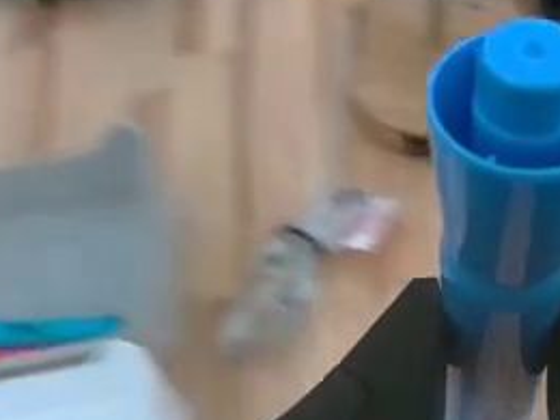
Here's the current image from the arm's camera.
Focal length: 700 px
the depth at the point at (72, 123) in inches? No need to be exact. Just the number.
22
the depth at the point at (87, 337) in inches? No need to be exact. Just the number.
18
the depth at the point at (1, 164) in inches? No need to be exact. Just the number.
22
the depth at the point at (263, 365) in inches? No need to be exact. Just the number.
17
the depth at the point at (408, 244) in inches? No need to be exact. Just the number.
18
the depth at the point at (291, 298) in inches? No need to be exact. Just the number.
17
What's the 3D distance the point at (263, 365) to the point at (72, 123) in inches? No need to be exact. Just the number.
10
